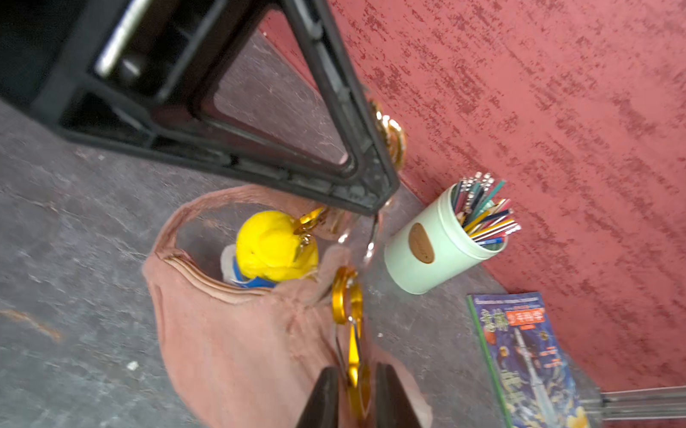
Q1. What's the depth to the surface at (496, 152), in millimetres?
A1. Looks like 500 millimetres.

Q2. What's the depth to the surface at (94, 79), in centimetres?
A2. About 5.6 centimetres.

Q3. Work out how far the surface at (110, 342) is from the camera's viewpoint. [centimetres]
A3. I'd say 28.0 centimetres.

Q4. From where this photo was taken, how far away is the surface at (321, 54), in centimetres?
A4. Somewhere near 6.9 centimetres.

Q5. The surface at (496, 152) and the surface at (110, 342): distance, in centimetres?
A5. Looks like 58.0 centimetres.

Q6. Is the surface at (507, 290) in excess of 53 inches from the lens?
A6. Nope.

